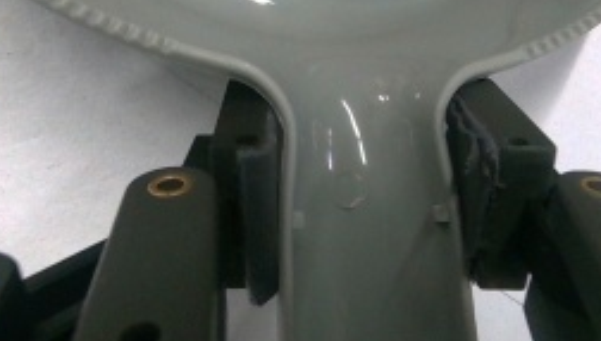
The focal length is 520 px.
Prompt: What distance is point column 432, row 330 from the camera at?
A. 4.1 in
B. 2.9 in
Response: B.

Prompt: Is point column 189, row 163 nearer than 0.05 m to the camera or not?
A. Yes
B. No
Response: B.

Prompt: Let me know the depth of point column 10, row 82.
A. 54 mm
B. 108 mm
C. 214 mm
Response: B.

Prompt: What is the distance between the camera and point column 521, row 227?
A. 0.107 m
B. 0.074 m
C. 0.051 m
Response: B.

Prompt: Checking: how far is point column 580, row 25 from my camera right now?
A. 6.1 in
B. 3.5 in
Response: B.

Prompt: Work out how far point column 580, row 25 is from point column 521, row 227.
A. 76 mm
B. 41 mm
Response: B.

